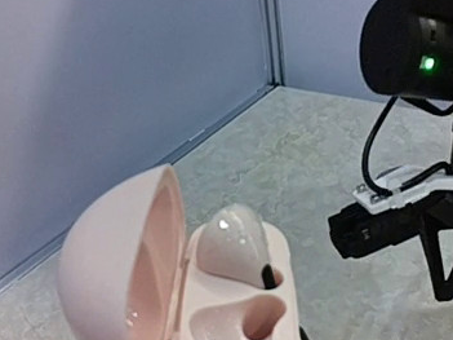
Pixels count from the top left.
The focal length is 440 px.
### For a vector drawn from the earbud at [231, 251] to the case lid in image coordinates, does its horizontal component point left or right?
Left

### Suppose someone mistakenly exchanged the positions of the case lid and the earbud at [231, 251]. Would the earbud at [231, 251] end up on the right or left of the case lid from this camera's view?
Left

